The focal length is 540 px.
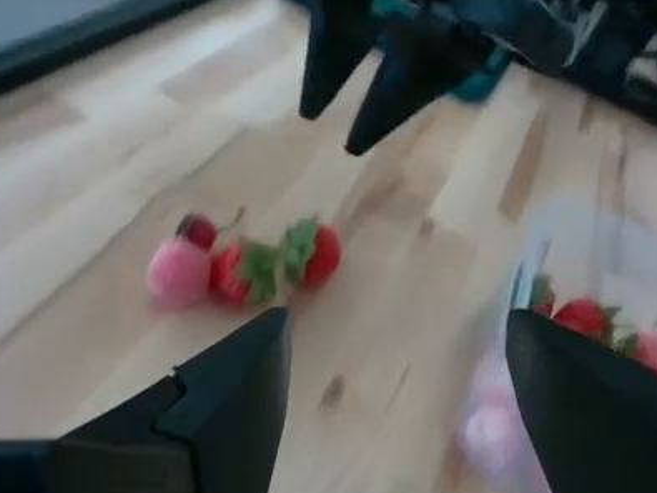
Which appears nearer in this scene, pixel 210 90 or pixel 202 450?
pixel 202 450

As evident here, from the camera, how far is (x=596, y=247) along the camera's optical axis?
397mm

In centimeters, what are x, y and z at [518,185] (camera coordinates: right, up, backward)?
(15.3, 4.9, -42.6)

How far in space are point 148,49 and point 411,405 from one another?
338 millimetres

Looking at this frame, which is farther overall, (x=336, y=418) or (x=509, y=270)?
(x=509, y=270)

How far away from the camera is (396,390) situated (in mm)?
275

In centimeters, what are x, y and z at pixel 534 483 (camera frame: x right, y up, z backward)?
(10.0, -11.4, -25.6)

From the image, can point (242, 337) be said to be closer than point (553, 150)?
Yes

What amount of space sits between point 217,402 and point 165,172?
0.295 m

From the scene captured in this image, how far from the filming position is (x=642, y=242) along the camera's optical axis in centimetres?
41.7

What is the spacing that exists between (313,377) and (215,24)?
35.0 cm

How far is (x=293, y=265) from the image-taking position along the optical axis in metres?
0.290

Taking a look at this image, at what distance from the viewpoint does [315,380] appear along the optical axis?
0.880 ft

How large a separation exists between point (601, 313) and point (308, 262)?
0.170m

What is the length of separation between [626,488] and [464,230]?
1.032 ft

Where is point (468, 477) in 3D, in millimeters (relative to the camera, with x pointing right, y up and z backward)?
(66, -109, -253)

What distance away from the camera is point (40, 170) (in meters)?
0.317

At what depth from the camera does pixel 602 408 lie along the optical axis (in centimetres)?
7.2

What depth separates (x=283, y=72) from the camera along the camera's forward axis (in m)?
0.455

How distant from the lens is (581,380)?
7.7cm

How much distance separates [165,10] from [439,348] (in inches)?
14.13

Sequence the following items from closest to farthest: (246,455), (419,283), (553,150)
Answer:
(246,455), (419,283), (553,150)

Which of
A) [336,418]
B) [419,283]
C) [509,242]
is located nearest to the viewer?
[336,418]
